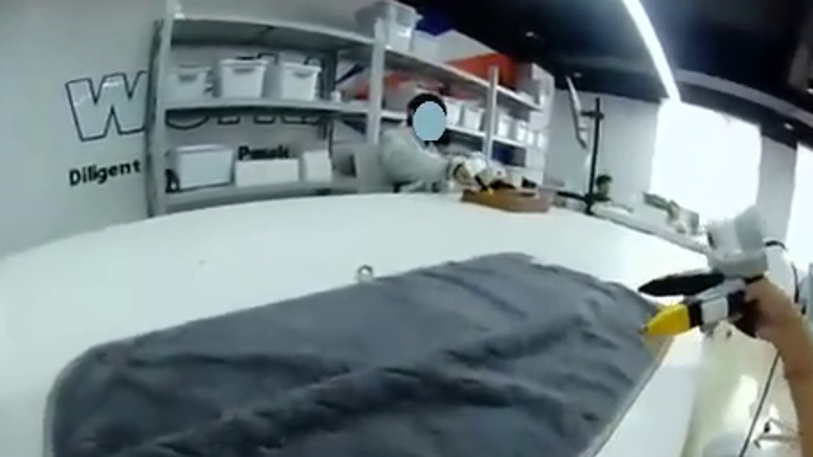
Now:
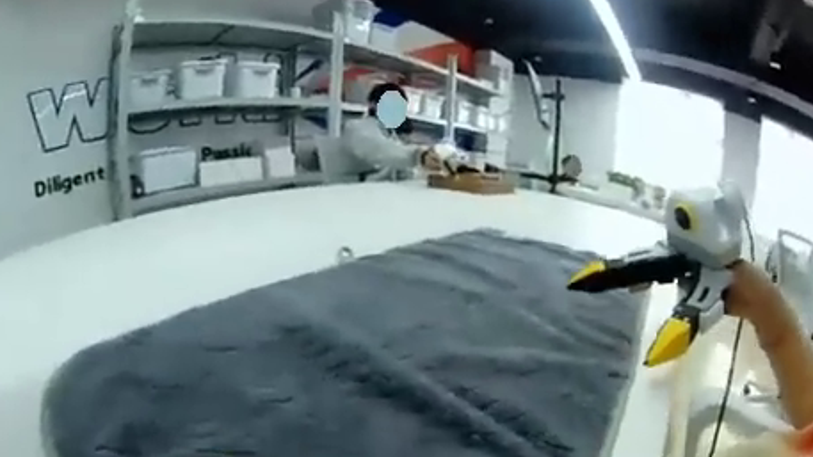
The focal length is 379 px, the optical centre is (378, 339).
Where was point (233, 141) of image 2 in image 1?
[272, 142]
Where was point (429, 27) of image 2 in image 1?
[471, 37]
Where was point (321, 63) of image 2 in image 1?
[362, 68]
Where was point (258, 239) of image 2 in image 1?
[282, 248]
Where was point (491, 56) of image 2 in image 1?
[533, 69]
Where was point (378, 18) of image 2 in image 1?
[420, 26]
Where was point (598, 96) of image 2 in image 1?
[637, 116]
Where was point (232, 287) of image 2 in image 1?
[247, 298]
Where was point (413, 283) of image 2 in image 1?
[423, 307]
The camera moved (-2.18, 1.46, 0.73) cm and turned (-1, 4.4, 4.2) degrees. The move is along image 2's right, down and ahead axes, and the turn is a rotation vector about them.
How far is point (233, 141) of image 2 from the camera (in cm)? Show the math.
In image 1: (272, 142)
Lens distortion: too large to triangulate
Estimated depth ≈ 251.7 cm
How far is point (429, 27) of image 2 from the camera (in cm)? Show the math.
In image 1: (471, 37)
Lens distortion: too large to triangulate
Estimated depth ≈ 336.6 cm
